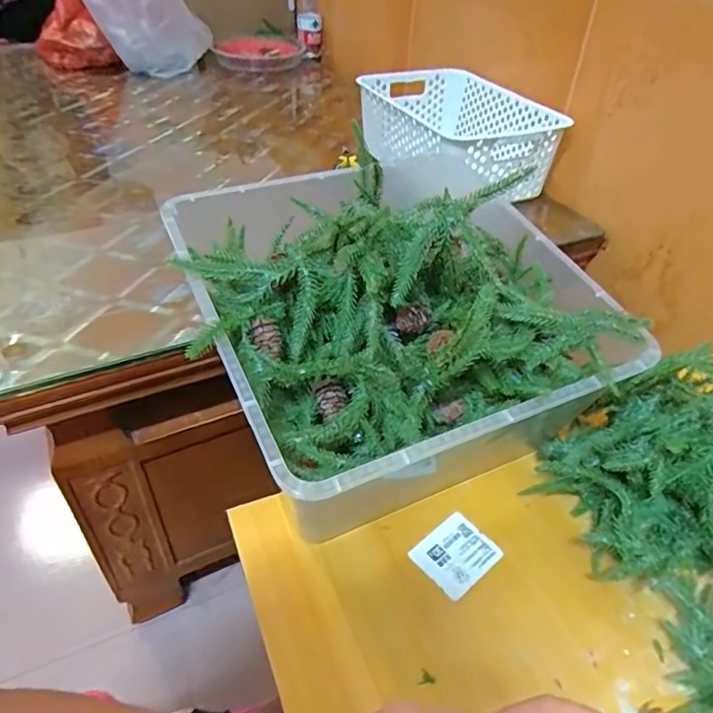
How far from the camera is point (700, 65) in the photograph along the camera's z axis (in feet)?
2.117

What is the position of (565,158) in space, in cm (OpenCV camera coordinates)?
(30.8, -29.2, 80.7)

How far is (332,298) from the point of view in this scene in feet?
1.320

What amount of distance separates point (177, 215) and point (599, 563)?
1.434 ft

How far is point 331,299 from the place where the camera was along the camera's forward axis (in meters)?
0.403

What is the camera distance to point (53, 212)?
0.801 m

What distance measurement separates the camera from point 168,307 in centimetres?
60.3

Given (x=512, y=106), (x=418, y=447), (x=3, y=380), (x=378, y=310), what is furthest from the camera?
(x=512, y=106)

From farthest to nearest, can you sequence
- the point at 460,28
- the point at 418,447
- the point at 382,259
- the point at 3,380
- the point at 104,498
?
the point at 460,28
the point at 104,498
the point at 3,380
the point at 382,259
the point at 418,447

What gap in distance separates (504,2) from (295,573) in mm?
1390

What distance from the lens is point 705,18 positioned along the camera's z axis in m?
0.622

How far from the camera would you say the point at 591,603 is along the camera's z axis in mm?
396

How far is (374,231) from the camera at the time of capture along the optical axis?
1.335 feet

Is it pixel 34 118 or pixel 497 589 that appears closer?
pixel 497 589

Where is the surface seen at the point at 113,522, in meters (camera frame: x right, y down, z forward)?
(-0.306, 0.209, 0.691)

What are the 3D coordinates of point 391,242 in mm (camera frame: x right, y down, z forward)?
(26, -84, 406)

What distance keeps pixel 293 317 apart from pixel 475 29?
125.3 centimetres

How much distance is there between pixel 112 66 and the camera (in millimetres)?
1382

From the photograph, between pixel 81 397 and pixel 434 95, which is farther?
pixel 434 95

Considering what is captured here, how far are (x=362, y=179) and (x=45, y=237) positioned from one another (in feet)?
1.707

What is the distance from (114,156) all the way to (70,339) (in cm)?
52.9

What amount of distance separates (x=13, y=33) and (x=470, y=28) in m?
1.758

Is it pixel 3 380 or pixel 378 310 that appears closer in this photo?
pixel 378 310
